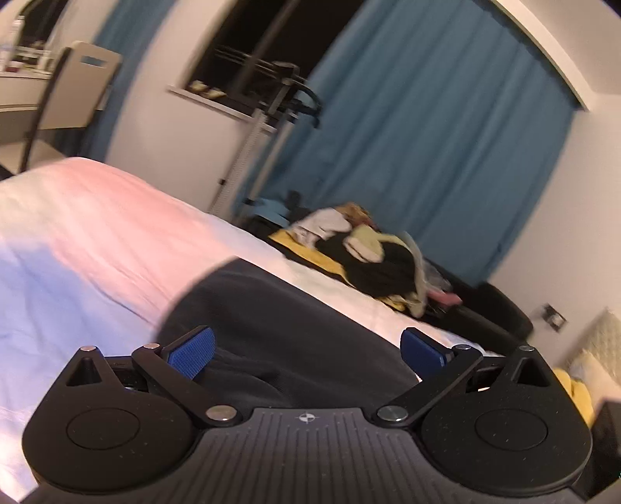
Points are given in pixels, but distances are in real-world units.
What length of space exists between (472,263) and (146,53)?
2.517 m

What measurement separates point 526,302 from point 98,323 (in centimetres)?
202.4

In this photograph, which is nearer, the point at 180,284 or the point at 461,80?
the point at 180,284

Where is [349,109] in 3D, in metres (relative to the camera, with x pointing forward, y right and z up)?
(1.370, 0.225, 0.792)

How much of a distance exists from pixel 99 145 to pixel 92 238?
1.505 metres

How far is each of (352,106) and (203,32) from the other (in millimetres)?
969

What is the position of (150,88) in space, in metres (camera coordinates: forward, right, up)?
(1.314, -0.917, 1.011)

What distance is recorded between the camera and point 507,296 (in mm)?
1620

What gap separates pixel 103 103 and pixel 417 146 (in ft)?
5.990

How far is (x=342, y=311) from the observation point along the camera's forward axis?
23.68 inches

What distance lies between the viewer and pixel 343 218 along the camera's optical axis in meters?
1.411

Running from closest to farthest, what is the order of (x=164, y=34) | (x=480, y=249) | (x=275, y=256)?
(x=275, y=256) < (x=164, y=34) < (x=480, y=249)

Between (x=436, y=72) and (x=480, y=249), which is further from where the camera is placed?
(x=480, y=249)

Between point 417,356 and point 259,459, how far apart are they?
0.088 metres

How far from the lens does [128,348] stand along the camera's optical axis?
0.268 metres

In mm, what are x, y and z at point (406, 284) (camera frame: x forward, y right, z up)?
(1308, 469, -112)

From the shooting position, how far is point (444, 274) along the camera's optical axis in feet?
5.673

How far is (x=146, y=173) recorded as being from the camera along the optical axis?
4.977ft

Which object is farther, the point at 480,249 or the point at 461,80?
the point at 480,249

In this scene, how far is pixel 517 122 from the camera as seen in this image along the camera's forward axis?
53.10 inches

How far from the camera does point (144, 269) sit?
39.6cm

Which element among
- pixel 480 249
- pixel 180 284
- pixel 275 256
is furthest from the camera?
pixel 480 249

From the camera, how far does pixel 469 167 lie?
1.479 m
